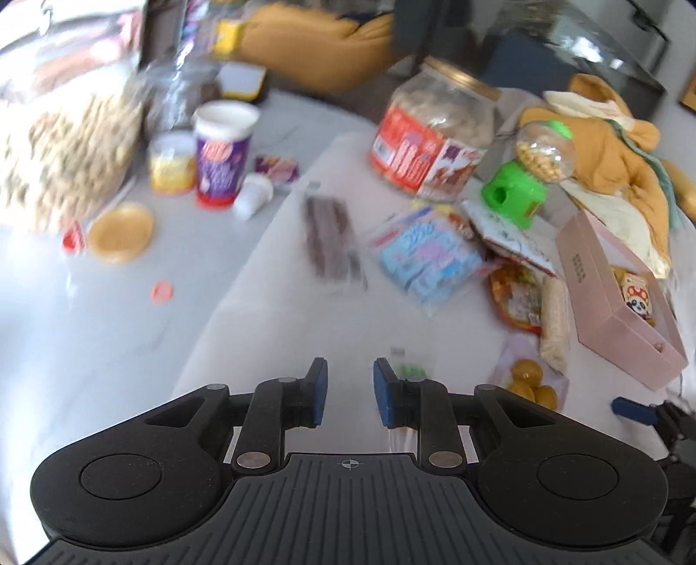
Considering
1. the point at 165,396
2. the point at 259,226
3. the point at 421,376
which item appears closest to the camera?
the point at 421,376

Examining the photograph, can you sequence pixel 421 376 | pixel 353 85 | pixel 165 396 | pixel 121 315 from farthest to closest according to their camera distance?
1. pixel 353 85
2. pixel 121 315
3. pixel 165 396
4. pixel 421 376

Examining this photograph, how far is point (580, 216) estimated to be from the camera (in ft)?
1.165

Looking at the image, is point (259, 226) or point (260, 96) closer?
point (259, 226)

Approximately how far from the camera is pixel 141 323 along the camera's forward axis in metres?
0.271

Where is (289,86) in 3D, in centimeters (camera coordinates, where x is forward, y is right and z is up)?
(135.7, -29.5, 98.5)

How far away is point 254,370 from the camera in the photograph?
0.537 feet

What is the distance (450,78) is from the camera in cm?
24.8

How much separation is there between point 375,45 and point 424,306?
4.317 feet

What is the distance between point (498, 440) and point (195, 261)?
0.347 meters

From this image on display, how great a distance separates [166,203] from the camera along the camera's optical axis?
374 millimetres

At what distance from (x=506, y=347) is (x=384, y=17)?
143.3 cm

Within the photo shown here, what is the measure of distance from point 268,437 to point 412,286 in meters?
0.177

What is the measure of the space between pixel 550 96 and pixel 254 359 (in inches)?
54.72

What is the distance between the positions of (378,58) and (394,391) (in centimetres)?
144.9

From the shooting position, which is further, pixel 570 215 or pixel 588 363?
pixel 570 215

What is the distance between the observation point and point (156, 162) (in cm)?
35.0

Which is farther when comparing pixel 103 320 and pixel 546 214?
pixel 546 214

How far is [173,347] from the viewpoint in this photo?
0.884 ft

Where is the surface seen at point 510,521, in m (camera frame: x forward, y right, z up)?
(0.040, 0.028, -0.041)

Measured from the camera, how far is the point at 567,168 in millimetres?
315

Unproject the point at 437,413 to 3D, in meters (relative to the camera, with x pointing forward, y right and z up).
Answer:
(0.080, 0.024, -0.034)

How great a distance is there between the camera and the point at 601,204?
2.393 feet
